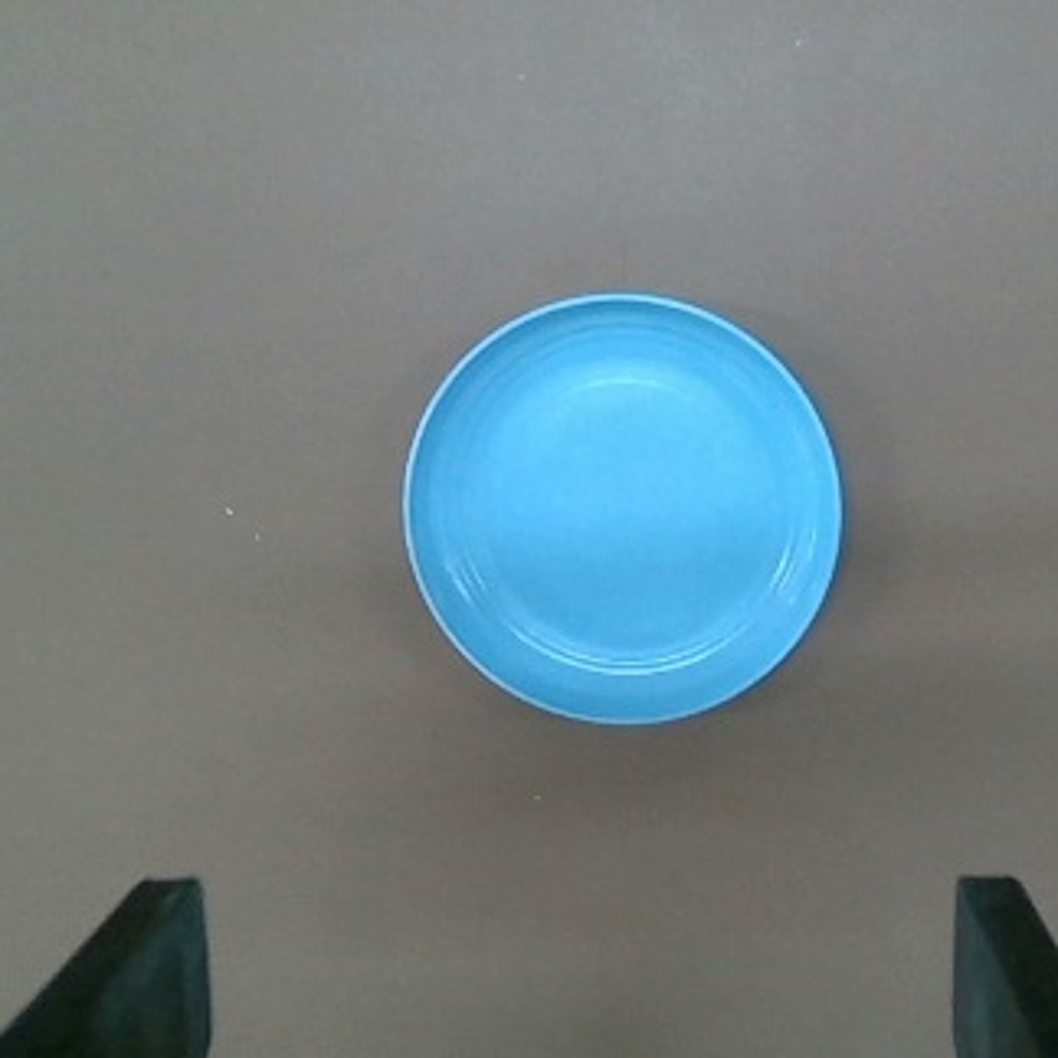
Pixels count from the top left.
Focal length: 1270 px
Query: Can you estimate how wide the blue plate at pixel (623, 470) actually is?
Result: 196 millimeters
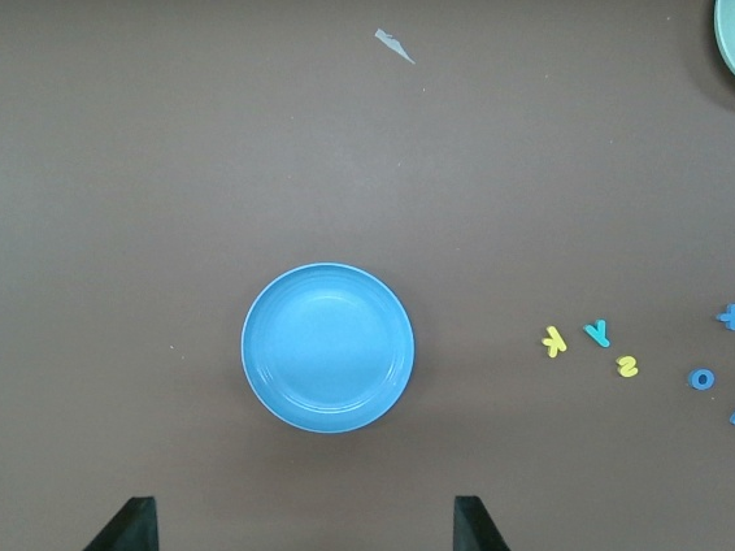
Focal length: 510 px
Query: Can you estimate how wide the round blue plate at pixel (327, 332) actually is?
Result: 196 millimeters
